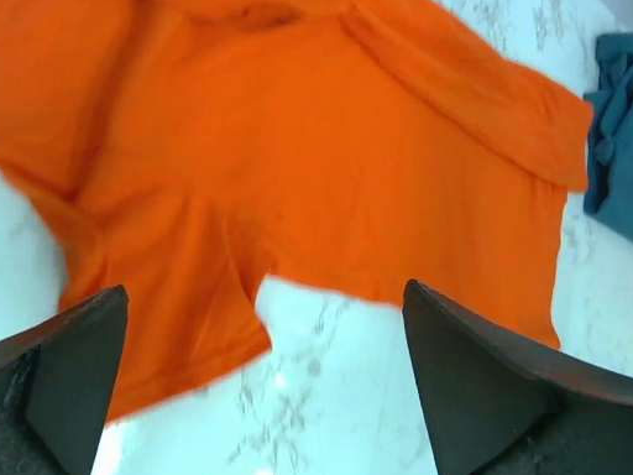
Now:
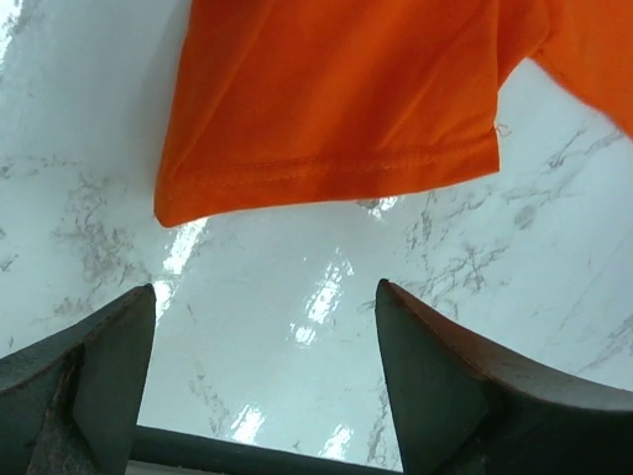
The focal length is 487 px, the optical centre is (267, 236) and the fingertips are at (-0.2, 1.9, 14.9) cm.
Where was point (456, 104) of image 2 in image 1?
[231, 319]
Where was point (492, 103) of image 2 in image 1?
[252, 312]
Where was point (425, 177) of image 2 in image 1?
[227, 366]
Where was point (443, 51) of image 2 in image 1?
[212, 293]
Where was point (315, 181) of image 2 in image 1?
[161, 388]
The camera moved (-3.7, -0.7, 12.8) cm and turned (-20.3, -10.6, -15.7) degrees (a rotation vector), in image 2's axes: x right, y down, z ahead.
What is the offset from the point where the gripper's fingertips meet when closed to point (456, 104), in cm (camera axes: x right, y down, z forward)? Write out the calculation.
In image 1: (231, 319)
Lens distortion: small
Corrected for the turn = (231, 319) rotated by (20.3, 10.6, 15.7) degrees = (324, 146)
Shift in x = 324 - 456 = -132 px
Pixels from centre = 324 - 267 = 57 px
Depth = (focal length * move right - pixels from centre * move ahead) / shift = (487 * (-3.7) - 57 * 12.8) / (-132) = (-1801.9 - 729.6) / (-132) = -2531.5 / (-132) = 19.2 cm
Right of the camera = (x - centre x) * depth / focal length = (456 - 267) * 19.2 / 487 = 7.5 cm
Down from the camera = (y - centre y) * depth / focal length = (104 - 236) * 19.2 / 487 = -5.2 cm
From the fingertips = (right, down, depth) - fingertips = (7.5, -5.2, 19.2) - (-0.2, 1.9, 14.9) = (7.7, -7.1, 4.3) cm
Would the fingertips close on that exact spot? no
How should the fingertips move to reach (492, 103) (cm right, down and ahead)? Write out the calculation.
In image 1: (252, 312)
Lens distortion: small
Corrected for the turn = (252, 312) rotated by (20.3, 10.6, 15.7) degrees = (346, 145)
Shift in x = 346 - 492 = -146 px
Pixels from centre = 346 - 267 = 79 px
Depth = (focal length * move right - pixels from centre * move ahead) / shift = (487 * (-3.7) - 79 * 12.8) / (-146) = (-1801.9 - 1011.2) / (-146) = -2813.1 / (-146) = 19.3 cm
Right of the camera = (x - centre x) * depth / focal length = (492 - 267) * 19.3 / 487 = 8.9 cm
Down from the camera = (y - centre y) * depth / focal length = (103 - 236) * 19.3 / 487 = -5.3 cm
From the fingertips = (right, down, depth) - fingertips = (8.9, -5.3, 19.3) - (-0.2, 1.9, 14.9) = (9.1, -7.2, 4.4) cm
Would the fingertips close on that exact spot? no
